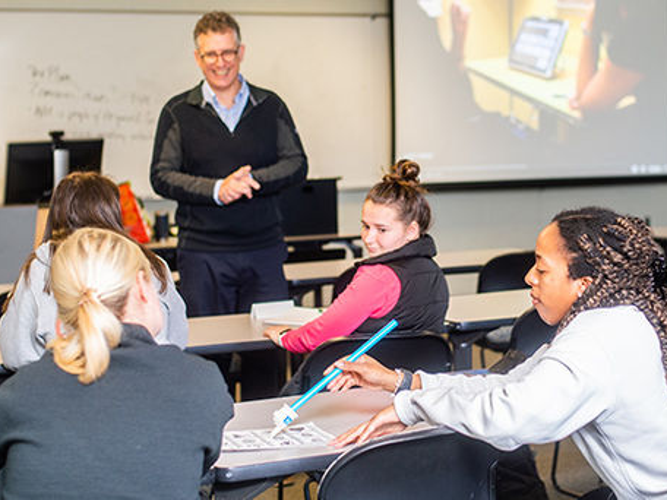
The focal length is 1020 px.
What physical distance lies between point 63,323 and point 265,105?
7.83 ft

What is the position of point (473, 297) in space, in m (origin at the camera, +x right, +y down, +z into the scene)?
(0.54, 0.18, 3.91)

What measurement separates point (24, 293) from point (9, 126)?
14.5ft

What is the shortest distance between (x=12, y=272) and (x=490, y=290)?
2383mm

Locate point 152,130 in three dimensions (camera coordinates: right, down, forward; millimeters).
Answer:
(-1266, -837, 7200)

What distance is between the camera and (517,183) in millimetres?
8034

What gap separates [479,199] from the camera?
26.5ft

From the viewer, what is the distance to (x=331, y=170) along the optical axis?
764 centimetres

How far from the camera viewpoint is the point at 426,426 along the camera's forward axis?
210 centimetres

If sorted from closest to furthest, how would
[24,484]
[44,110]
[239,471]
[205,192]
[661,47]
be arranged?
[24,484], [239,471], [205,192], [44,110], [661,47]

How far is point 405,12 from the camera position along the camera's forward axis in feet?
24.8

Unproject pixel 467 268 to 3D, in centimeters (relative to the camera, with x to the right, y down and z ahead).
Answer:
(66, 9, 498)

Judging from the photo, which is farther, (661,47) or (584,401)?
(661,47)

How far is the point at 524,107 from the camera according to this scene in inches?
314

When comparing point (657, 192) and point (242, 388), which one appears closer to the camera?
point (242, 388)

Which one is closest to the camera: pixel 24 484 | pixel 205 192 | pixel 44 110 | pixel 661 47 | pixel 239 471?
pixel 24 484

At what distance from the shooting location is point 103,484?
1.45 metres

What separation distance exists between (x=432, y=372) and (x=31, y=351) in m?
1.08

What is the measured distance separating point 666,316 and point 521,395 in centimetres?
34

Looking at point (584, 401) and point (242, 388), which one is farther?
point (242, 388)

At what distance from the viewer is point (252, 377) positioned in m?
3.82

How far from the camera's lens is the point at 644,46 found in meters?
8.19

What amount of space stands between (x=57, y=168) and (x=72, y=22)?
5.22 feet
